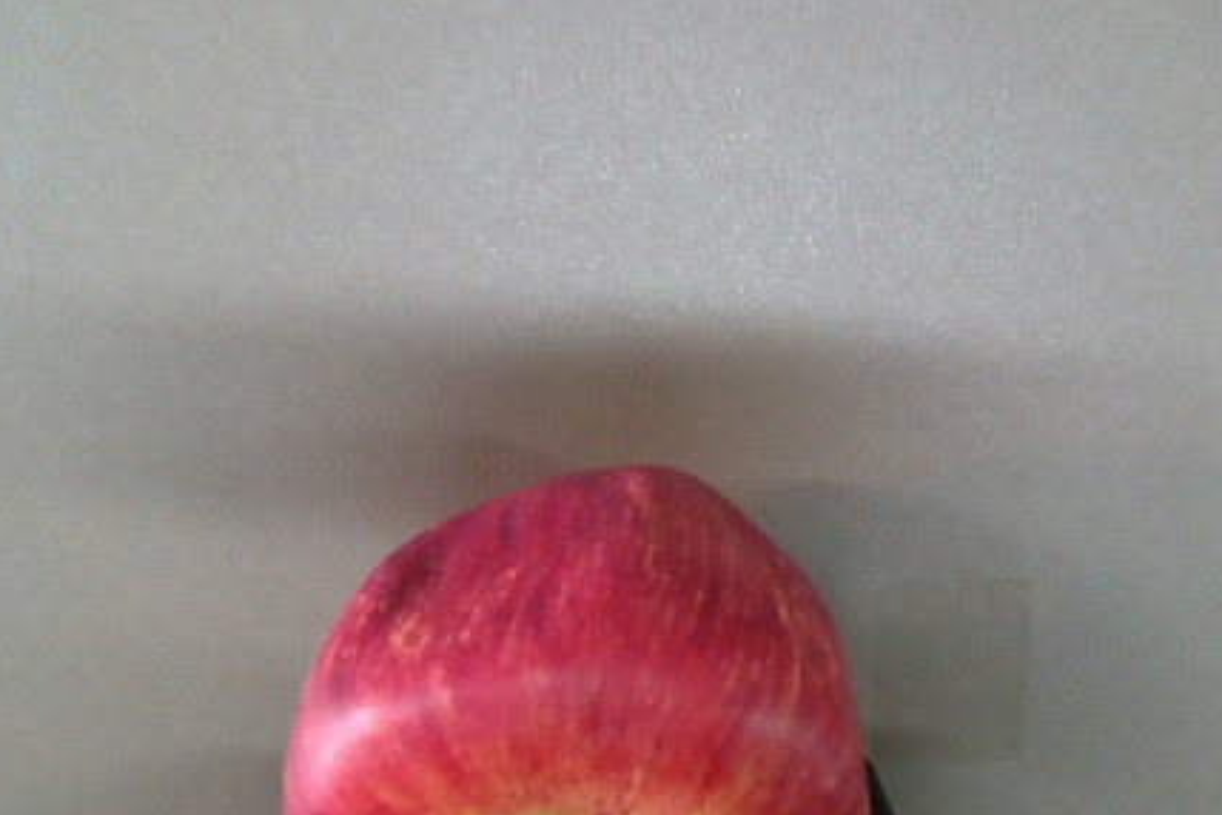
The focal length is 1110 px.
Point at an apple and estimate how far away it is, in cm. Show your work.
Position in the image: (576, 805)
Opposite edges: (286, 767), (864, 767)
Span in the image = 864 - 286 = 578 px
Physical span ~ 5.7 cm
Depth = focal length * physical span / span in the image = 1110 * 5.7 / 578 = 10.9 cm
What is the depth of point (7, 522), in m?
0.16
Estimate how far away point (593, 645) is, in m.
0.10
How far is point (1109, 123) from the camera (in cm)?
15.9
